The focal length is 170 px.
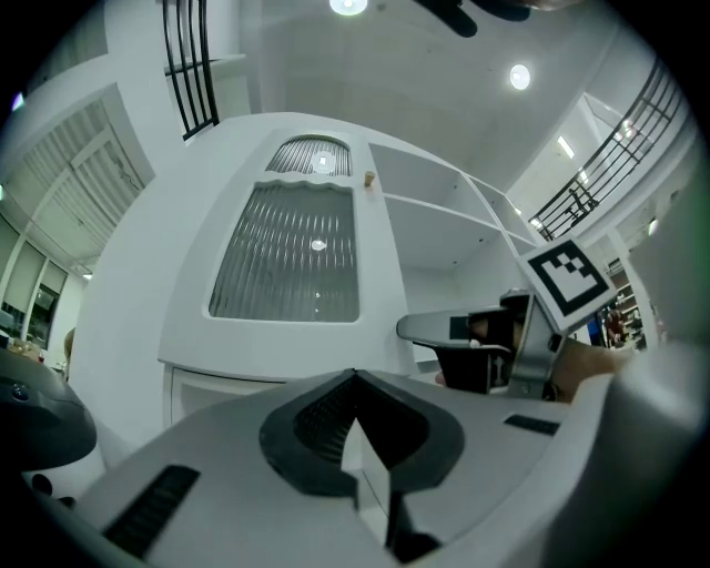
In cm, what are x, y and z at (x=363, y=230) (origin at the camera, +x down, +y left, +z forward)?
(-8.0, -1.3, 23.9)

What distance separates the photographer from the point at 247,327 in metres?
0.16

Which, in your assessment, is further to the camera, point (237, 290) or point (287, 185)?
point (287, 185)

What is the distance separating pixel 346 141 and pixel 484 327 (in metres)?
0.53

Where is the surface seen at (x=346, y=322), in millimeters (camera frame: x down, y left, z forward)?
(42, 9, 184)

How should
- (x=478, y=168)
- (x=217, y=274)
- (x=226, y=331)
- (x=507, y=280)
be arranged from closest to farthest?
(x=226, y=331), (x=217, y=274), (x=507, y=280), (x=478, y=168)

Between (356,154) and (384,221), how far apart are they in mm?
242

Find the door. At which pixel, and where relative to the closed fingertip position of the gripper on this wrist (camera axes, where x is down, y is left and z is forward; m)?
(292, 266), offset (-0.076, 0.086, 0.092)

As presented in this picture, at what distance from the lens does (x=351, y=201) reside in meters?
0.27

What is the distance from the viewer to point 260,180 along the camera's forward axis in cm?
24.9

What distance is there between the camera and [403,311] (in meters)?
0.20

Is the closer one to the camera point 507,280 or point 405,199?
point 405,199

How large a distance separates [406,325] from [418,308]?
0.35 meters

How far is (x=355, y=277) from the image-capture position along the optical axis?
0.686ft

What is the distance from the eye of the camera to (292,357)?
0.512ft

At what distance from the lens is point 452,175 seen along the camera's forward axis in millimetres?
529

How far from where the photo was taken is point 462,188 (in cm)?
51.4

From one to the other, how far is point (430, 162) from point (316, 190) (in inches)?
19.37
